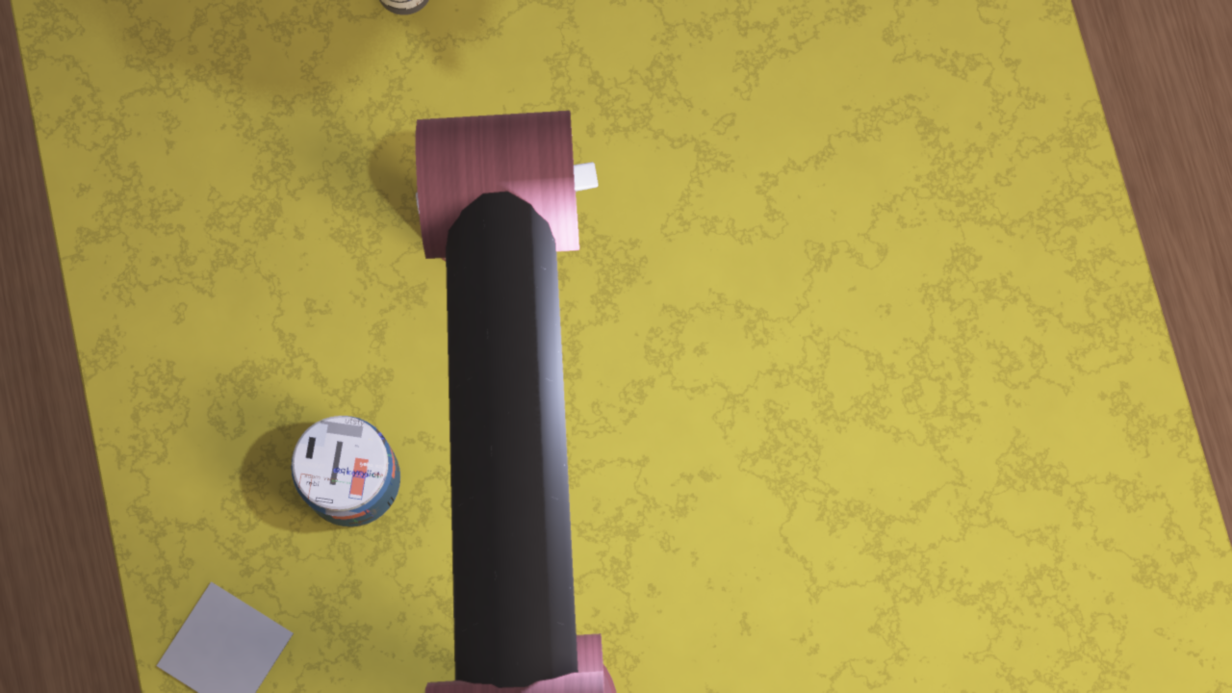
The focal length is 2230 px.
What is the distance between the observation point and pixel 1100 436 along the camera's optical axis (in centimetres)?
196.3

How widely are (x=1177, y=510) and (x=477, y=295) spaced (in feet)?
2.768

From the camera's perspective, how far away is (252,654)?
6.296ft

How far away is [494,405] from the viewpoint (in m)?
1.315

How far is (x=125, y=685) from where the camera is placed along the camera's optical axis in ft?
8.548

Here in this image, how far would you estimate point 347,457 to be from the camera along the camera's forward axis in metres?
1.863

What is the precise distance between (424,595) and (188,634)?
0.206 m

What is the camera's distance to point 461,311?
1359 mm

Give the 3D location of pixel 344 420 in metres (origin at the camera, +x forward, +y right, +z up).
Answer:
(1.870, -0.228, -0.062)

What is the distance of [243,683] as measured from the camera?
6.279 ft

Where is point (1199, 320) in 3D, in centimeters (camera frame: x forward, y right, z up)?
(269.7, 70.5, 3.1)

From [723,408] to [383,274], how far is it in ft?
1.068

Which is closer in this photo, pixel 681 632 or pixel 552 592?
pixel 552 592

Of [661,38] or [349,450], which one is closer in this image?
[349,450]

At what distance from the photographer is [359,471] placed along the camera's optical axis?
73.25 inches

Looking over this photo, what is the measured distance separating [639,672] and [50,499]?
1012 millimetres
